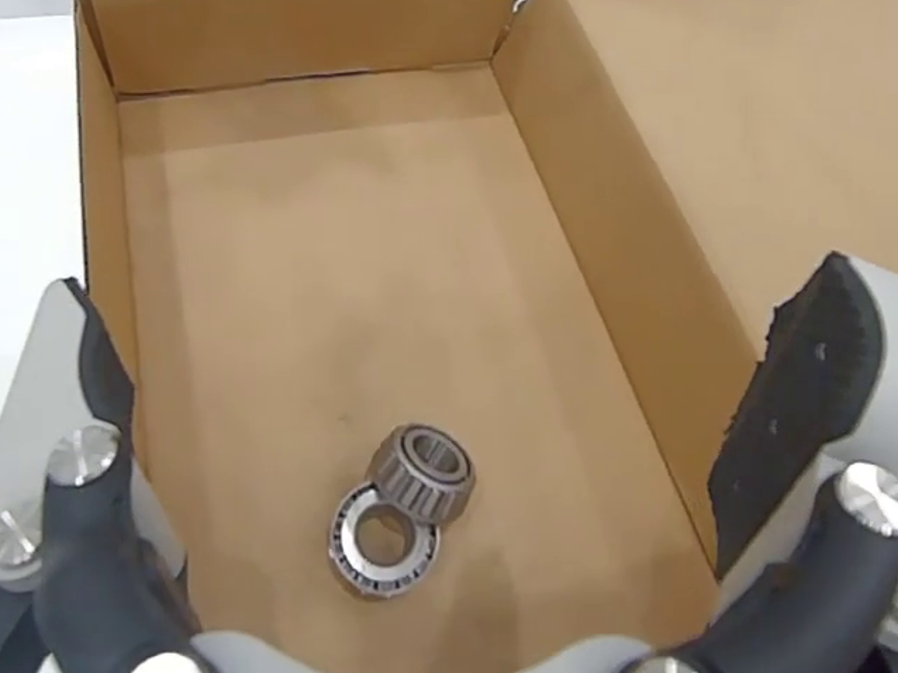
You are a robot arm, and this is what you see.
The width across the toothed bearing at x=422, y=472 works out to 1.4 inches.
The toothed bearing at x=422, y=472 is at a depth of 9.2 inches.
